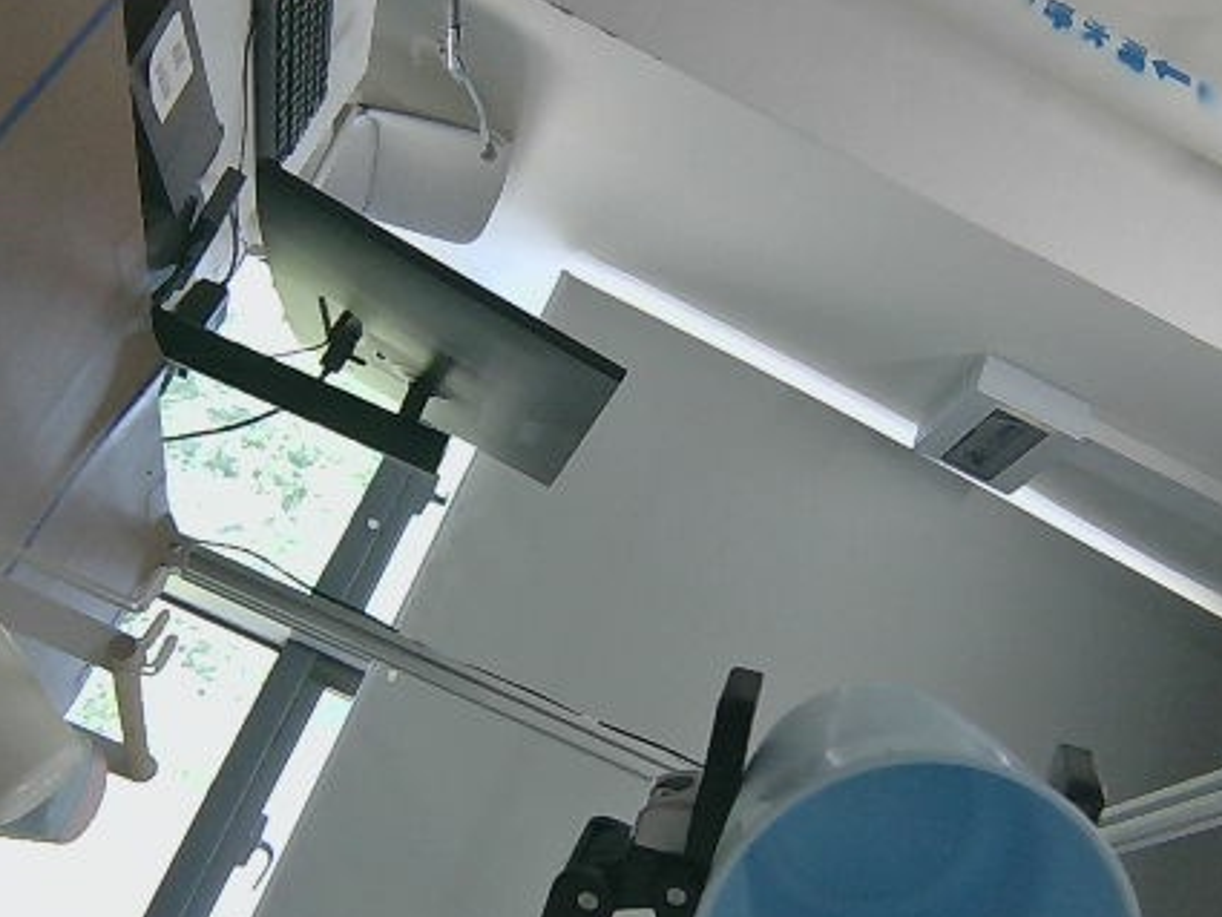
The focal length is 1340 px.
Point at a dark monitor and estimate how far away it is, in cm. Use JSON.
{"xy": [487, 372], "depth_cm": 114.0}
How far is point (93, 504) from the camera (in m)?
1.099
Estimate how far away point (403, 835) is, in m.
2.474
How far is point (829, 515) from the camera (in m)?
2.873
